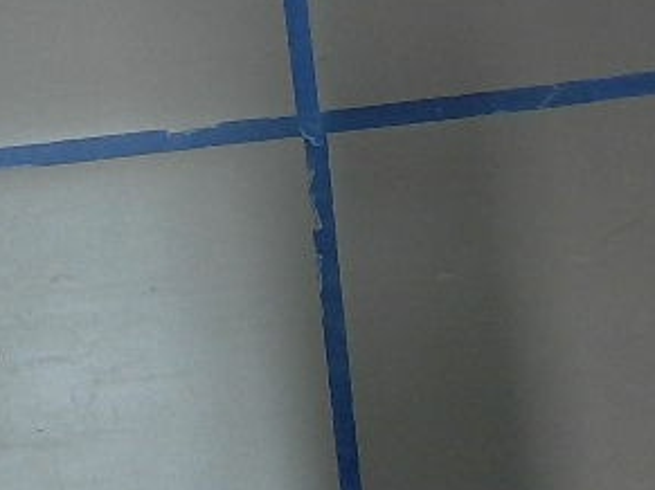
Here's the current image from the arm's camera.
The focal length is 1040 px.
Give the depth of point column 131, row 320 relative to the camera.
=> ~46.2 centimeters.
For this image, determine the depth of point column 3, row 5.
=> ~43.9 centimeters.
Camera distance of point column 631, row 79?
=> ~46.7 centimeters.
Any idea how far point column 3, row 5 is from point column 563, row 295?
=> ~27.7 centimeters.
Need depth of point column 359, row 365 from the camera.
=> ~47.3 centimeters.
Along the viewing direction, how far away is point column 563, row 295?
=> ~47.7 centimeters.
